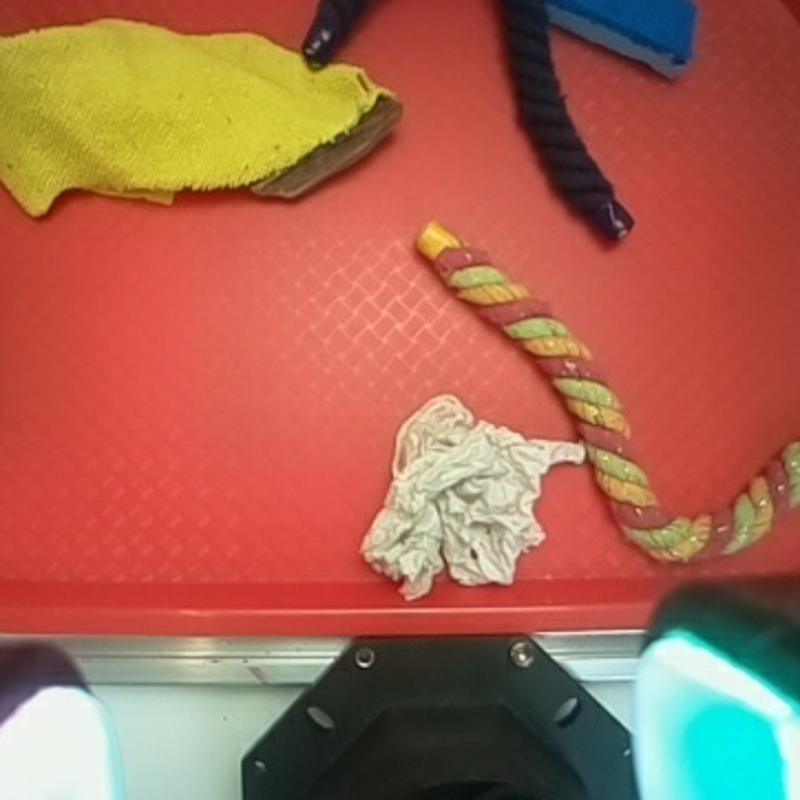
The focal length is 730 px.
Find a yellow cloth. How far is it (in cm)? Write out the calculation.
Location: (133, 111)
Edges: (140, 199), (154, 25)
Size in the image = √((154 − 140)² + (199 − 25)²) = 175 px
Real size ≈ 6.5 cm
Depth = focal length × real size / size in the image = 730 × 6.5 / 175 = 27.1 cm
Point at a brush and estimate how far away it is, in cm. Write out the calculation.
Location: (332, 149)
Edges: (271, 197), (400, 108)
Size in the image = √((400 − 271)² + (197 − 108)²) = 157 px
Real size ≈ 6.1 cm
Depth = focal length × real size / size in the image = 730 × 6.1 / 157 = 28.4 cm
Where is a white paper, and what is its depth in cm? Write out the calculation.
Location: (460, 493)
Edges: (439, 580), (498, 427)
Size in the image = √((498 − 439)² + (580 − 427)²) = 164 px
Real size ≈ 6.1 cm
Depth = focal length × real size / size in the image = 730 × 6.1 / 164 = 27.2 cm
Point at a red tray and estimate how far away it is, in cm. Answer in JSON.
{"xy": [222, 392], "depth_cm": 28.6}
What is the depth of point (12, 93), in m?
0.259
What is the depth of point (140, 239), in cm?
29.1
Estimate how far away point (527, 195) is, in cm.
29.6
